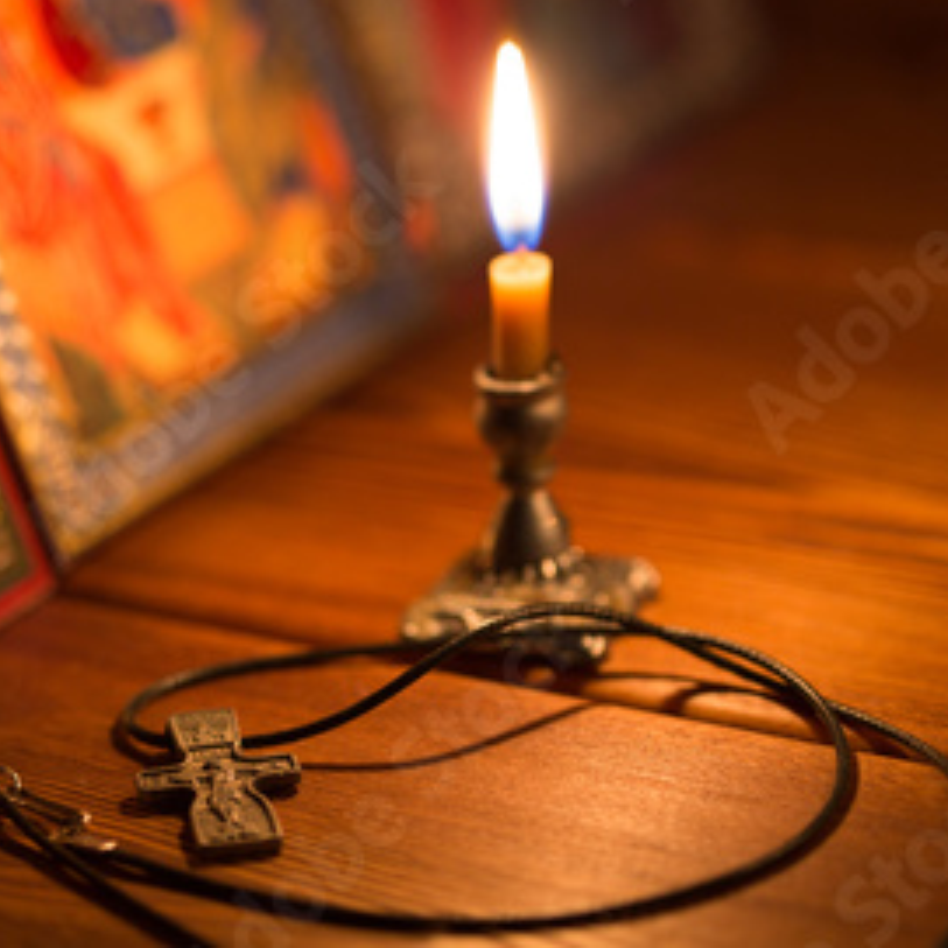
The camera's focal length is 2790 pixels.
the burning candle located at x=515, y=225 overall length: 4.0 cm.
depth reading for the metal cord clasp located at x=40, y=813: 31.5 cm.
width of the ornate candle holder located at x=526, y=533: 2.9 cm.
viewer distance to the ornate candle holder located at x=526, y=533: 34.9 cm.
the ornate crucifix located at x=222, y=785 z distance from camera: 31.3 cm.
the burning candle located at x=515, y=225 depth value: 34.2 cm.
